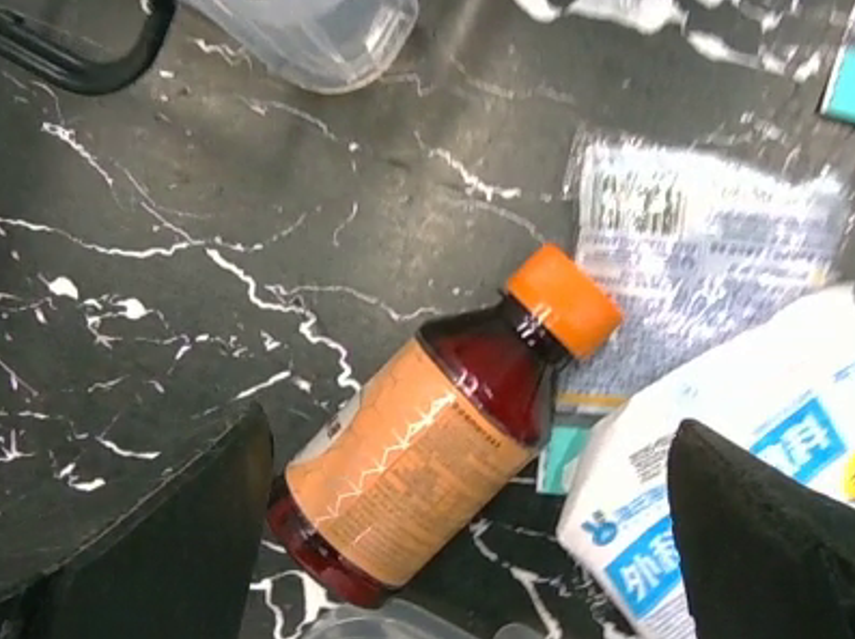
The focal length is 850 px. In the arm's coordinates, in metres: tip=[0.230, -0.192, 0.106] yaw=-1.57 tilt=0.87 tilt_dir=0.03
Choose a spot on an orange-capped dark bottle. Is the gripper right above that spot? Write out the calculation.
Orange-capped dark bottle: at (421, 448)
Where the gripper would land: (476, 415)
Gap right in the picture ≈ -0.013 m
Gap up in the picture ≈ -0.008 m
Picture right, in the arm's axes = (cos(yaw), sin(yaw)) = (cos(-1.57), sin(-1.57)) = (0.001, -1.000)
Picture up, in the arm's axes = (-sin(yaw), cos(yaw)) = (1.000, 0.001)
Move = gap right * picture right + gap up * picture up = -0.013 * (0.001, -1.000) + (-0.008) * (1.000, 0.001) = (-0.008, 0.013) m
New position = tip + move = (0.230, -0.192) + (-0.008, 0.013) = (0.222, -0.179) m
Length of the move = sqrt((-0.008)^2 + 0.013^2) = 0.015 m
Lined up (within 0.02 m)? 0.015 < 0.02, so yes
